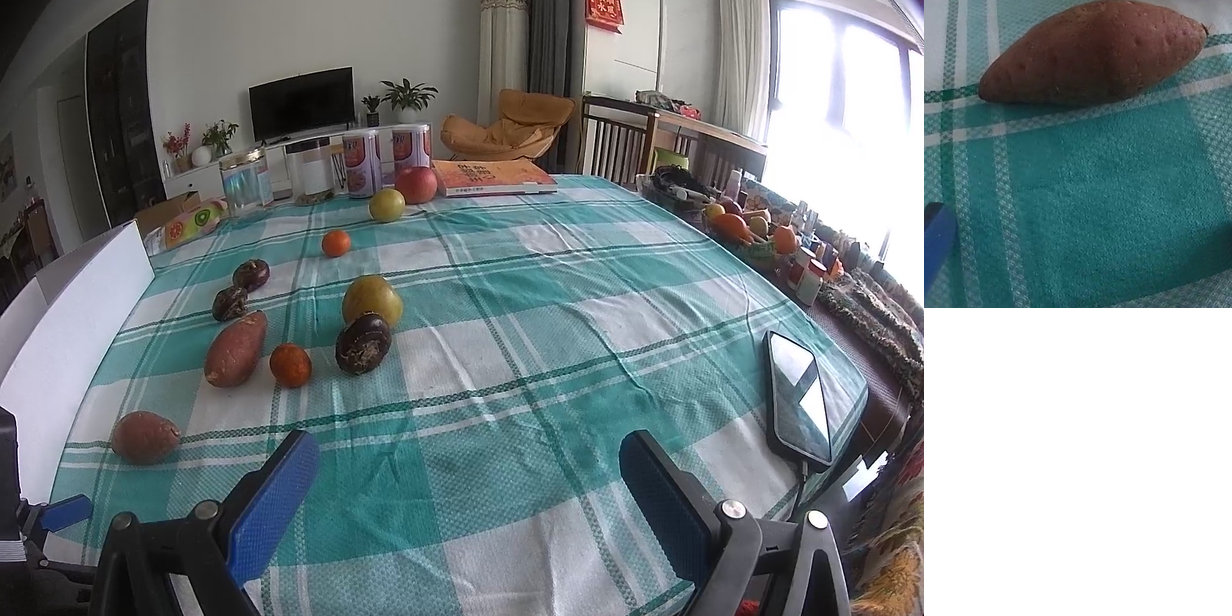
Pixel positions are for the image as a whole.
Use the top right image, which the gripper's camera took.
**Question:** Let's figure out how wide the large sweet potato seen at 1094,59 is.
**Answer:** 3.8 centimeters

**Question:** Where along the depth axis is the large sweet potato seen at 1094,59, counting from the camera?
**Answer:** 11.5 centimeters

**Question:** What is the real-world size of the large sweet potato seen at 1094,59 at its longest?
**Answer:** 8.8 centimeters

